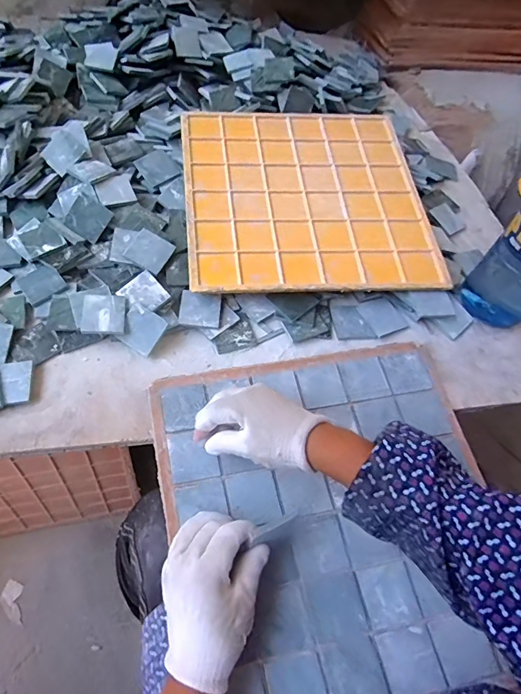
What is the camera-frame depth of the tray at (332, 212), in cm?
60.1
